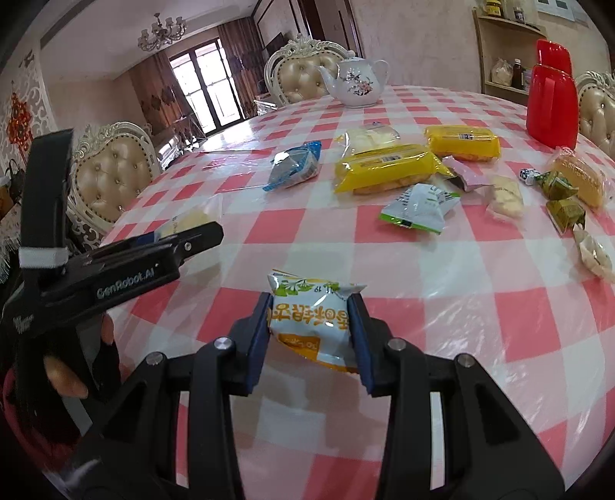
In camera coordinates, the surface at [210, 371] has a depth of sixty-three millimetres.
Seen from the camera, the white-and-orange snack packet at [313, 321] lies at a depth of one hundred one millimetres.
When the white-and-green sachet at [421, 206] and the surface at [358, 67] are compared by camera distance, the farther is the surface at [358, 67].
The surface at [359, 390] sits one hundred twelve millimetres from the camera.
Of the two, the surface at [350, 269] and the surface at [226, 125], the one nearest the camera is the surface at [350, 269].
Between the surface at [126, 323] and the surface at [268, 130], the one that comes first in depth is the surface at [126, 323].
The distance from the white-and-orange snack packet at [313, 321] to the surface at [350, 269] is eighty-five millimetres.
